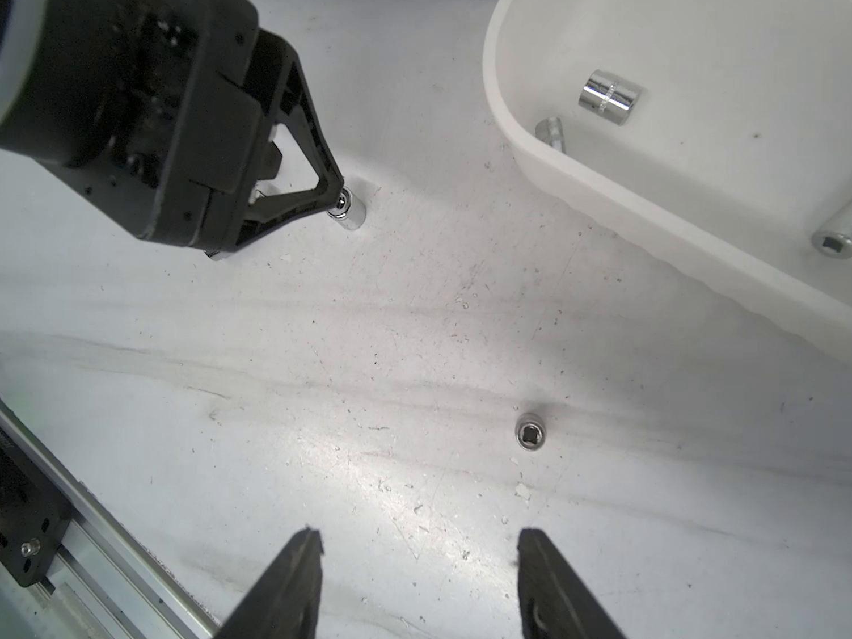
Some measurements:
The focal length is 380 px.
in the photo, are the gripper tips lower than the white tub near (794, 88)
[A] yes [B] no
A
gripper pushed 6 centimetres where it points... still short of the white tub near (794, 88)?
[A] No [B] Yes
B
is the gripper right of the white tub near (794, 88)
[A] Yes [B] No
B
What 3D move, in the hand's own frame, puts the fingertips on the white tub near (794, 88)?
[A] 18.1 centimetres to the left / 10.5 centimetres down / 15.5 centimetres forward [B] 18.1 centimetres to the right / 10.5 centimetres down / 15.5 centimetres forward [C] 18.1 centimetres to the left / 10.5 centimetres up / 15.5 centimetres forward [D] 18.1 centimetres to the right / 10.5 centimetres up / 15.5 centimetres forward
D
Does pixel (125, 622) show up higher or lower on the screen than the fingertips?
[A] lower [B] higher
A
